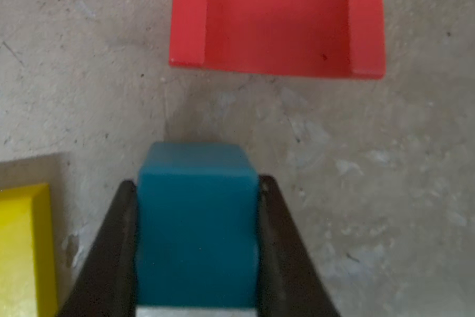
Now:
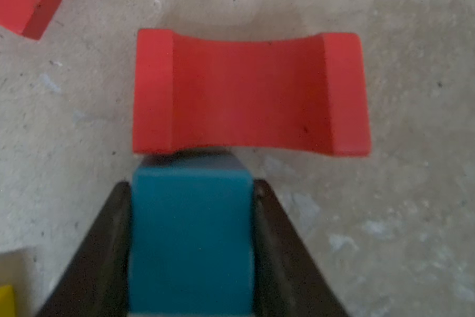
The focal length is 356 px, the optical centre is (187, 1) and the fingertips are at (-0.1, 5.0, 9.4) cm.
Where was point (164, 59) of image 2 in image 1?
out of view
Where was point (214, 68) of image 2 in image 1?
[241, 3]
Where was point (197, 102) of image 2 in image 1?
[226, 32]
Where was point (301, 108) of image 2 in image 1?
[321, 39]
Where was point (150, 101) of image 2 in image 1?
[185, 23]
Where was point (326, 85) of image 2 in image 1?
[347, 15]
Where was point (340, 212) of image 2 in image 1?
[348, 141]
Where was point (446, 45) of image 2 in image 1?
out of view
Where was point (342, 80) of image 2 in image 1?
[361, 11]
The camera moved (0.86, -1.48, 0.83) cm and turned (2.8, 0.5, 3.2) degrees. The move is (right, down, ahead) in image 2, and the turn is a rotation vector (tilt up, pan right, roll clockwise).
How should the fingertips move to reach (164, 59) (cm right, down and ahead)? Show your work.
Match in image 1: out of view, so can't triangulate
Depth by eye ≈ 9.3 cm
Right of the camera = (x - centre x) × depth / focal length = (164 - 187) × 9.3 / 356 = -0.6 cm
Down from the camera = (y - centre y) × depth / focal length = (59 - 1) × 9.3 / 356 = 1.5 cm
From the fingertips = (right, down, depth) - fingertips = (-0.6, 1.5, 9.3) - (-0.1, 5.0, 9.4) = (-0.5, -3.5, -0.1) cm
If I closed now, would that point be between the fingertips? no
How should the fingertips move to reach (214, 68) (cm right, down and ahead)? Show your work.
Match in image 1: (241, 3)
Lens distortion: small
Corrected for the turn = (241, 3) rotated by (-2.8, -0.5, -3.2) degrees = (238, 17)
Parallax in y = 17 - 68 = -51 px
Pixels from centre = 17 - 1 = 16 px
Depth = (focal length × move down - pixels from centre × move ahead) / parallax = (356 × (-1.48) - 16 × 0.83) / (-51) = (-526.88 - 13.28) / (-51) = -540.16 / (-51) = 10.6 cm
Right of the camera = (x - centre x) × depth / focal length = (214 - 187) × 10.6 / 356 = 0.8 cm
Down from the camera = (y - centre y) × depth / focal length = (68 - 1) × 10.6 / 356 = 2.0 cm
From the fingertips = (right, down, depth) - fingertips = (0.8, 2.0, 10.6) - (-0.1, 5.0, 9.4) = (0.9, -3.0, 1.2) cm
If I closed now, would that point be between the fingertips? no
